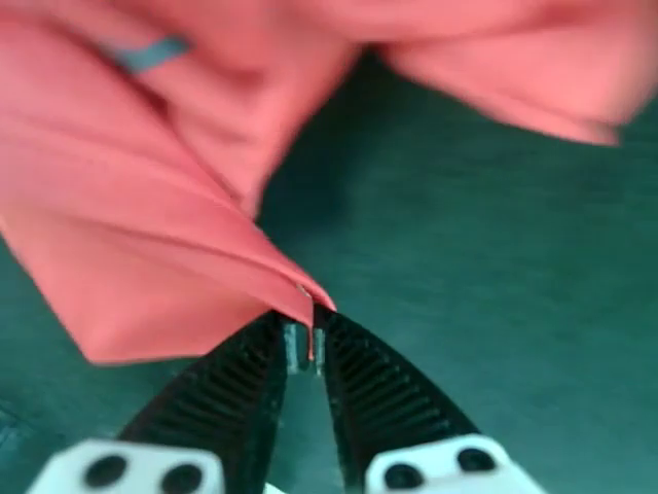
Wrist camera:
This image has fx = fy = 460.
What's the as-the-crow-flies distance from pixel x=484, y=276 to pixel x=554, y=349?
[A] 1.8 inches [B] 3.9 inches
A
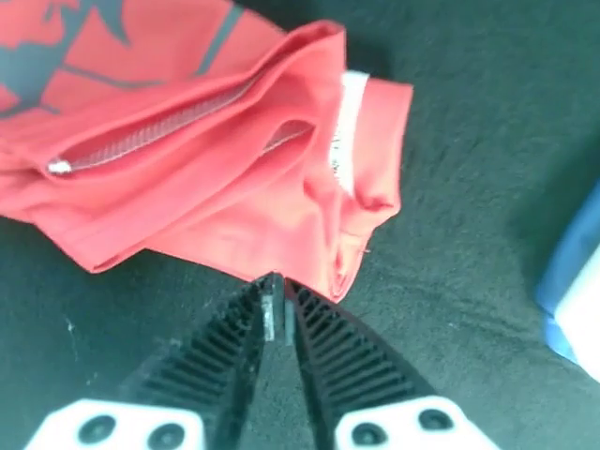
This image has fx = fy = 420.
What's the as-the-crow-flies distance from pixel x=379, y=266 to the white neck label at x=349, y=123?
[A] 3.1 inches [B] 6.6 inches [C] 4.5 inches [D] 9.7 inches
A
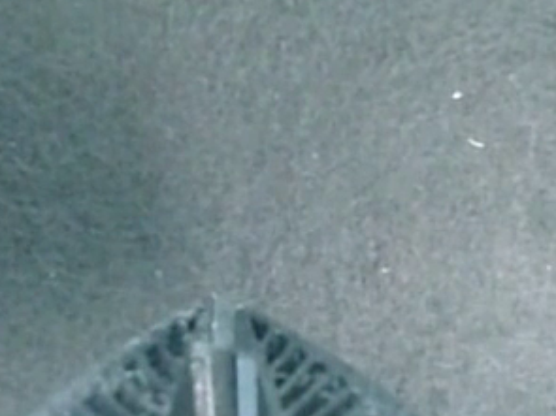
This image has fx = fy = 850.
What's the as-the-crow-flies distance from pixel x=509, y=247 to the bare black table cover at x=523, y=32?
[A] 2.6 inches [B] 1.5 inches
B
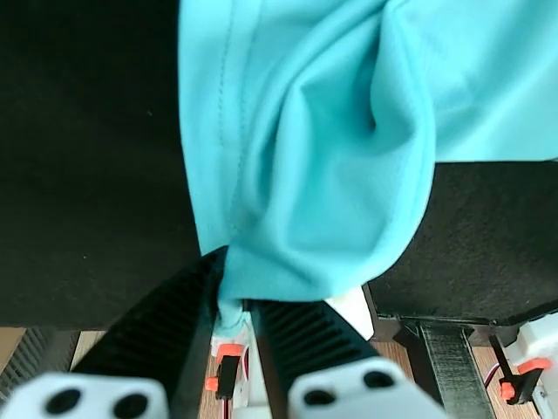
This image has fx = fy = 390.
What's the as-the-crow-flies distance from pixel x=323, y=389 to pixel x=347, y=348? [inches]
0.6 inches
